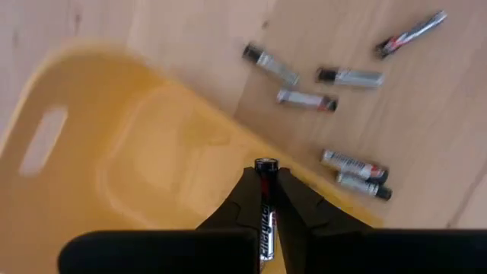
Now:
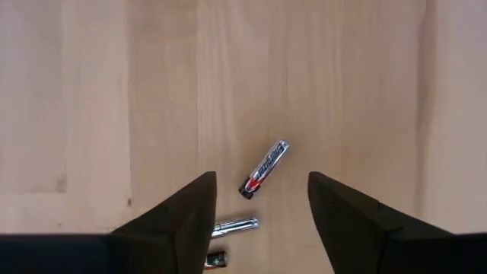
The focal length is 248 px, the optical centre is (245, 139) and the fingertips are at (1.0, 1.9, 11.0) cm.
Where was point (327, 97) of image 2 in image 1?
out of view
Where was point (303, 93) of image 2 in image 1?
out of view
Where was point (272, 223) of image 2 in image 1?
[386, 90]
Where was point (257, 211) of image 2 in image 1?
[381, 73]
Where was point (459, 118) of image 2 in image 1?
out of view
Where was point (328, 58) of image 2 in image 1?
out of view
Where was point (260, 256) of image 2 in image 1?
[362, 117]
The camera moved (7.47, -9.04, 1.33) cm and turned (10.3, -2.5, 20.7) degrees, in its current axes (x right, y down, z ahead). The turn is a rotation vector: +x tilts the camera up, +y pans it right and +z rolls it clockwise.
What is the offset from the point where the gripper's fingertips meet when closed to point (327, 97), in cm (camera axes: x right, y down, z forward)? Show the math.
In image 1: out of view, so can't triangulate
Depth by eye ~ 15.2 cm
Right of the camera = (x - centre x) * depth / focal length = (327 - 245) * 15.2 / 248 = 5.0 cm
Down from the camera = (y - centre y) * depth / focal length = (97 - 139) * 15.2 / 248 = -2.6 cm
Offset = (right, down, depth) - fingertips = (5.0, -2.6, 15.2) - (1.0, 1.9, 11.0) = (4.0, -4.5, 4.2) cm
Would the fingertips close on that exact spot? no
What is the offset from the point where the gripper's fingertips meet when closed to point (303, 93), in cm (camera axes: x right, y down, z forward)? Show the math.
In image 1: out of view, so can't triangulate
Depth by eye ~ 15.3 cm
Right of the camera = (x - centre x) * depth / focal length = (303 - 245) * 15.3 / 248 = 3.6 cm
Down from the camera = (y - centre y) * depth / focal length = (93 - 139) * 15.3 / 248 = -2.8 cm
Offset = (right, down, depth) - fingertips = (3.6, -2.8, 15.3) - (1.0, 1.9, 11.0) = (2.6, -4.7, 4.3) cm
Would the fingertips close on that exact spot? no
